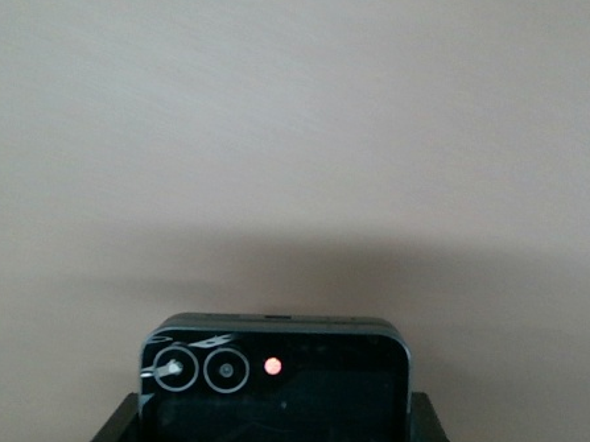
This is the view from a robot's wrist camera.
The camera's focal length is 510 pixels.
Q: What's the depth to the spot at pixel (50, 4)? (in millimeters)
A: 203
Q: What is the distance between the camera and the small squarish black phone at (272, 417)? (in millimeters)
A: 134
Q: How far do you reckon the spot at pixel (36, 34) is from the small squarish black phone at (272, 417)? (in millimeters)
A: 174
Q: Estimate the camera's range to the spot at pixel (568, 300). (in millimeters)
A: 212
Q: depth of the spot at pixel (36, 34)
(in millimeters)
A: 205
